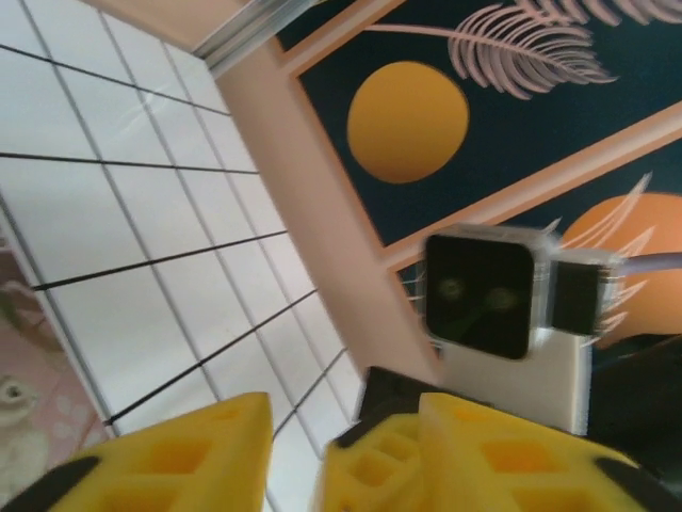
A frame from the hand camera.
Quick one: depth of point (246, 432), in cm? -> 7.5 centimeters.
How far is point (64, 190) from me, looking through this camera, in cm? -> 32.6 centimeters.
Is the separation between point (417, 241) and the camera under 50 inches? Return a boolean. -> True
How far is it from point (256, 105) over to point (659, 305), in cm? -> 66.8 centimeters.
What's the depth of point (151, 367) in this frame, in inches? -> 12.9 inches.
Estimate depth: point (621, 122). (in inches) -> 21.6 inches.
